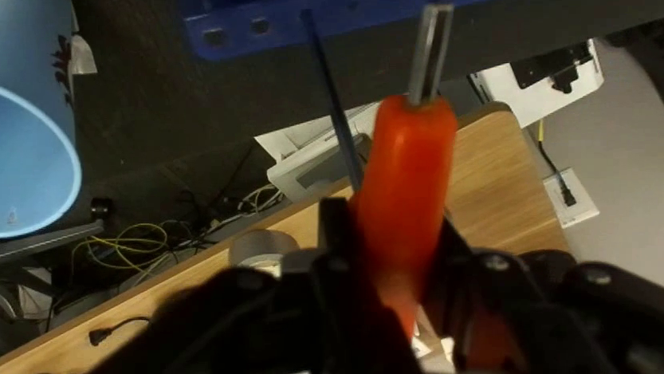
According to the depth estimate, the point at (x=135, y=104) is 15.0 in from the camera.
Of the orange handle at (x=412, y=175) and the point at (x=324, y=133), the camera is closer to the orange handle at (x=412, y=175).
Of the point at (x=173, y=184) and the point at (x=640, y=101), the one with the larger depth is the point at (x=173, y=184).
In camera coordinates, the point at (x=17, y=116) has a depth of 11.1 in.
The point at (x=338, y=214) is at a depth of 6.1 in.
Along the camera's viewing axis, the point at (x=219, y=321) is 4.1 in out.
